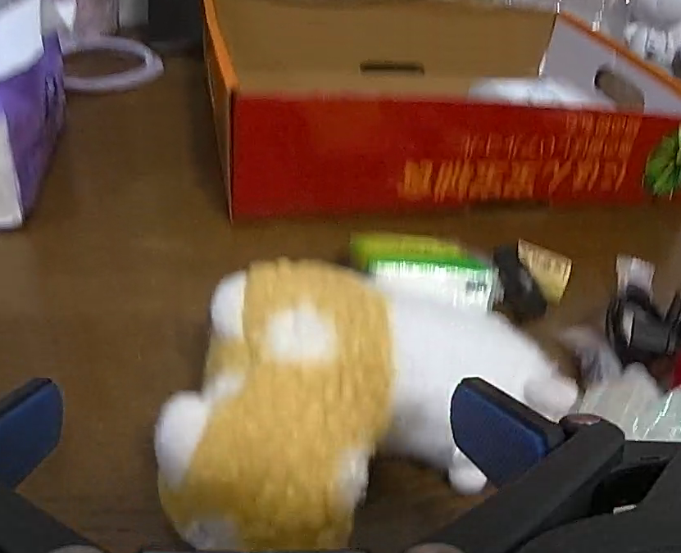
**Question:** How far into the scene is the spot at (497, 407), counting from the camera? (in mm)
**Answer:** 122 mm

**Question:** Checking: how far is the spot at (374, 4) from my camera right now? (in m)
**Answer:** 0.473 m

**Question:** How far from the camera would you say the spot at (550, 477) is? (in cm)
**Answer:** 8.3 cm

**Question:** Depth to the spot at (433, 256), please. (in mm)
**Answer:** 235 mm

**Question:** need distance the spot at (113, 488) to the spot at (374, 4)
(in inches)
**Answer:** 16.7 in

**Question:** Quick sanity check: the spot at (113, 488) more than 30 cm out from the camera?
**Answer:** nope

